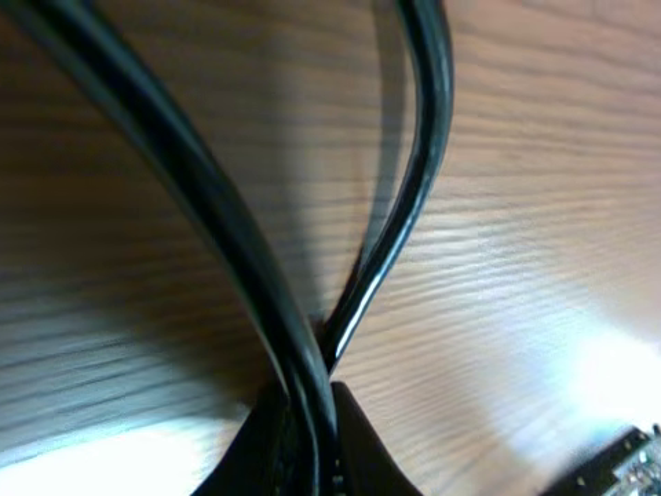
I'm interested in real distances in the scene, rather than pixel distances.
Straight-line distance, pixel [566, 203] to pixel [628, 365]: 24 centimeters.
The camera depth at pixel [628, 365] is 30 centimeters.
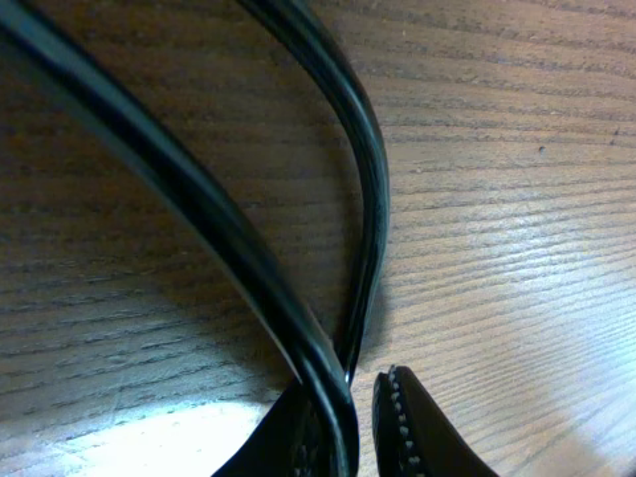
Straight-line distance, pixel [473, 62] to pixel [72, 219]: 7 centimeters.
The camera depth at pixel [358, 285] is 9 centimeters.
